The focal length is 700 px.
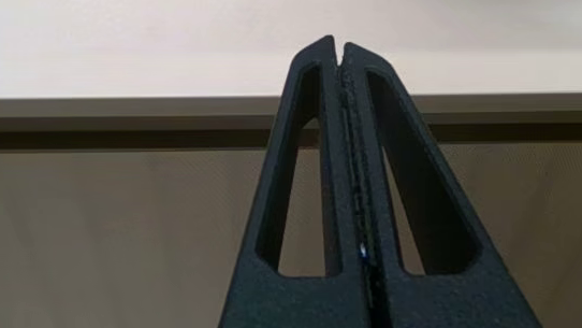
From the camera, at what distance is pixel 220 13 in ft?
1.354

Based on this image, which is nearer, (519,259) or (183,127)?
(183,127)

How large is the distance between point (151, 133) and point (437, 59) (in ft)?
0.540

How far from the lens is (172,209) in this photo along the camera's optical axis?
0.429m

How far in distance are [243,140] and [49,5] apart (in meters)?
0.147

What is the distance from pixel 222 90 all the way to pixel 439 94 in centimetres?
11.5

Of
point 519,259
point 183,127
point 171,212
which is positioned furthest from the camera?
point 519,259

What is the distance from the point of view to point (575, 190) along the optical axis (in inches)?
16.96

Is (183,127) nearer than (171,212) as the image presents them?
Yes

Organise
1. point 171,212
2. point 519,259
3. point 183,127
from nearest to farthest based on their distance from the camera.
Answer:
point 183,127 < point 171,212 < point 519,259

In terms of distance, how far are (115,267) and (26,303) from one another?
3.33 inches

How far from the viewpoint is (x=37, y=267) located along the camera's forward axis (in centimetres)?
47.2

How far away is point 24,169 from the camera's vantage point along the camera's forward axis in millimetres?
396

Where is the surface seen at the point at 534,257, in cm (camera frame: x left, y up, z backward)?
(-16.5, -6.2, -48.7)

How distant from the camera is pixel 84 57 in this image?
1.258 ft

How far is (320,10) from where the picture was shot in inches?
16.40

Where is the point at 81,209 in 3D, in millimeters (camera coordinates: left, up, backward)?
(128, -27, -426)

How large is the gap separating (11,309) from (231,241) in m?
0.181

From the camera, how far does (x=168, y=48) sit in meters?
0.391

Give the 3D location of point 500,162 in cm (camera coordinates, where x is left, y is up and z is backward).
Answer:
(-12.0, 0.1, -40.7)

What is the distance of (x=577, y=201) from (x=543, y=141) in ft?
0.217

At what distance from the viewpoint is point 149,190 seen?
0.413 metres
